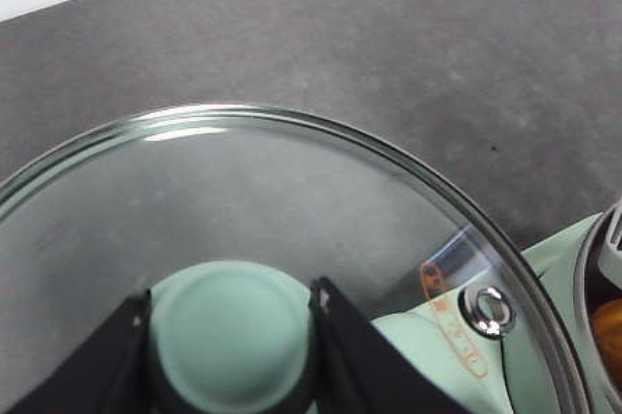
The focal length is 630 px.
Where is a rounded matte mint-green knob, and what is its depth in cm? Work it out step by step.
Location: (232, 350)
Endpoints: (149, 353), (313, 353)
Size in pixels = 313 - 149 = 164 px
Physical size ≈ 2.6 cm
Distance = focal length × physical size / size in pixels = 630 × 2.6 / 164 = 10.0 cm
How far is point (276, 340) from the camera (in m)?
0.102
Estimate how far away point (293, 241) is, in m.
0.170
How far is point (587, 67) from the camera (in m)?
0.530
